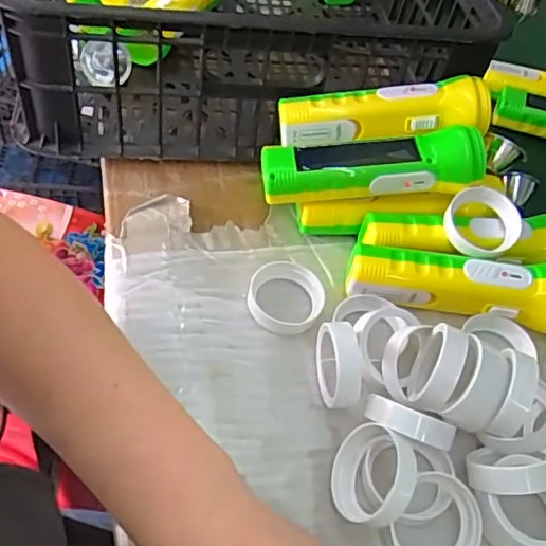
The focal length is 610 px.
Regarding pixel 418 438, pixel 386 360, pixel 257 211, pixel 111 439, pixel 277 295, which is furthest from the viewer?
pixel 257 211

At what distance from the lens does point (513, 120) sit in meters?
0.565

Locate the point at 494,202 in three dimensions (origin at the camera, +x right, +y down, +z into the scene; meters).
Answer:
(0.161, -0.051, 0.441)

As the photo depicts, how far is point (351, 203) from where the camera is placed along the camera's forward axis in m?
0.456

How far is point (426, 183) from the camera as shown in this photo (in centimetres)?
43.2

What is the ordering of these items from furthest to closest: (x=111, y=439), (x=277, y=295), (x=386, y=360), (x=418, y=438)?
(x=277, y=295) > (x=386, y=360) > (x=418, y=438) > (x=111, y=439)

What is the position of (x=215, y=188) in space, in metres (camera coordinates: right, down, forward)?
(-0.047, -0.069, 0.500)

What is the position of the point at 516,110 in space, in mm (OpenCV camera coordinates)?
(225, -150, 558)

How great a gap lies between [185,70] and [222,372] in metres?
0.331

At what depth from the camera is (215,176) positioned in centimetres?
50.7

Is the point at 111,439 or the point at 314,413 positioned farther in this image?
the point at 314,413

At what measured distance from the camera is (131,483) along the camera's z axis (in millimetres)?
281

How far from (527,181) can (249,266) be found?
0.236m

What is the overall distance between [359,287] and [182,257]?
130 mm

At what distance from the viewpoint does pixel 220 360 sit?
0.398 m

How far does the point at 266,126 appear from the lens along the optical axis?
55.8cm

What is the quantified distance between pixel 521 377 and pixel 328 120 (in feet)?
0.739

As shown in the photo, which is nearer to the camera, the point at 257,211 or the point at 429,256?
the point at 429,256

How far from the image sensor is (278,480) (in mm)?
360

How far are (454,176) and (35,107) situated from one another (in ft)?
1.037

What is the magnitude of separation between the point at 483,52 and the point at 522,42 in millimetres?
506

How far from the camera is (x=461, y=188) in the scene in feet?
1.416

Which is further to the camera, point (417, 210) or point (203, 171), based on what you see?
point (203, 171)
